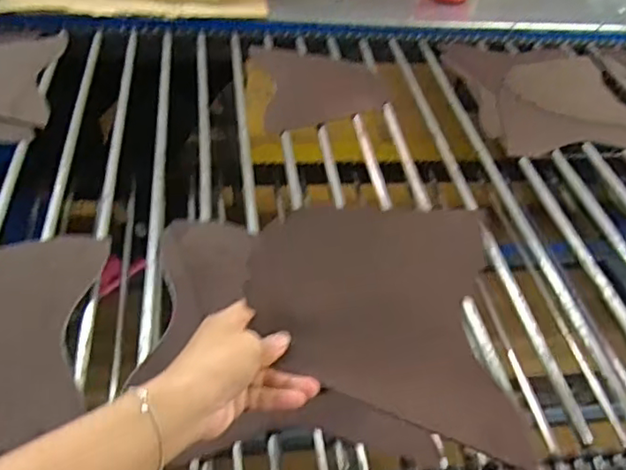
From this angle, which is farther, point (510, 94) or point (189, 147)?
point (510, 94)

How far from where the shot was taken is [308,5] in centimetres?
115.0

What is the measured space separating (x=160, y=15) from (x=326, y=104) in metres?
0.350

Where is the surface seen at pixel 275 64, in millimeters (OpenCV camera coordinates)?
(-63, -282, 1006)

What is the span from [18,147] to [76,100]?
0.435 feet

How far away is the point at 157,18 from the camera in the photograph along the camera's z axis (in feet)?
3.450

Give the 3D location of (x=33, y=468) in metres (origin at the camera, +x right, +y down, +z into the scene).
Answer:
(-0.139, 0.117, 0.303)

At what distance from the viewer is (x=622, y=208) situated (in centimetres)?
81.7

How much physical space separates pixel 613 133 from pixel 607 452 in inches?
21.79

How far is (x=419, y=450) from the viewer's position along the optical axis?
527 millimetres

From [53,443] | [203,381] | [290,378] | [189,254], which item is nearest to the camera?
[53,443]

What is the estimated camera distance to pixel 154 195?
750 millimetres

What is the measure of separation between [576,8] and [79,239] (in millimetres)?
1204

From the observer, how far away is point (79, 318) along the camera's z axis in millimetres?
594

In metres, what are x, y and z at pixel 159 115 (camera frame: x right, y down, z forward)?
(-0.222, -0.173, 0.878)

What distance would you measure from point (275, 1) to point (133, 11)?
0.854 feet

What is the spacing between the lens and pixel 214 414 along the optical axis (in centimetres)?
39.2

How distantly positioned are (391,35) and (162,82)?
0.435 meters

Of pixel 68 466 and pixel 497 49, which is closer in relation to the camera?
pixel 68 466

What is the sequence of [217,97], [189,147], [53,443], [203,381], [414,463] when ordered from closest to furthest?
[53,443] → [203,381] → [414,463] → [189,147] → [217,97]

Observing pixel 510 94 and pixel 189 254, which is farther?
pixel 510 94

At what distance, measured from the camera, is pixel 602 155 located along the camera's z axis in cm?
89.7

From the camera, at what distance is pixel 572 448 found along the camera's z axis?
546 mm
